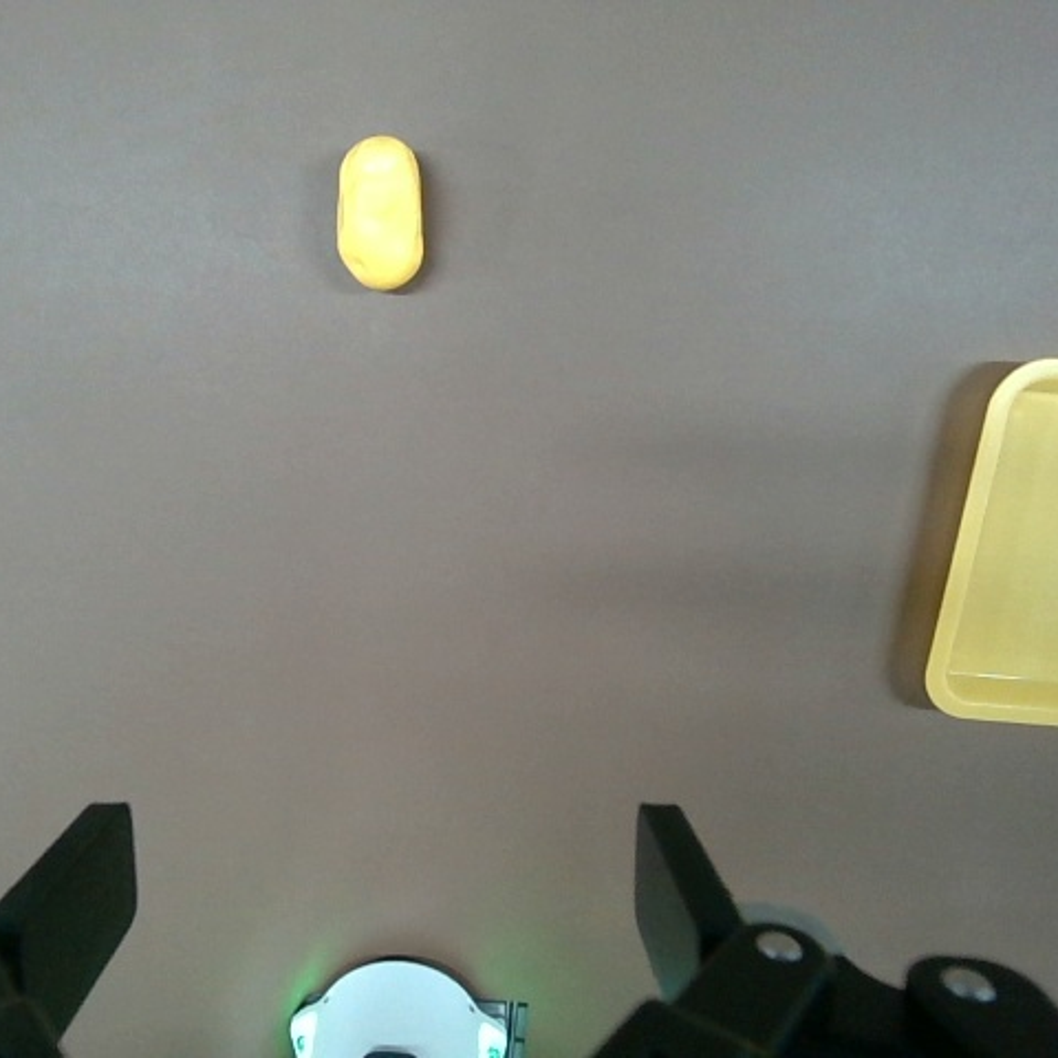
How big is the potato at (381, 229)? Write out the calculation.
Actual size ≈ 8.8 cm
Endpoints: (381, 135), (381, 289)
Size in pixels = 289 - 135 = 154 px
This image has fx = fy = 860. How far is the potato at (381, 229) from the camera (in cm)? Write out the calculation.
Depth = focal length * actual size / size in pixels = 860 * 8.8 / 154 = 49.1 cm
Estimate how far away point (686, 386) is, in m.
0.565
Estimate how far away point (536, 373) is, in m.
0.569
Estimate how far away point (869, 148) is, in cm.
52.7
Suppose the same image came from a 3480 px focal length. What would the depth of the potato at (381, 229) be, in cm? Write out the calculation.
Depth = focal length * actual size / size in pixels = 3480 * 8.8 / 154 = 198.9 cm
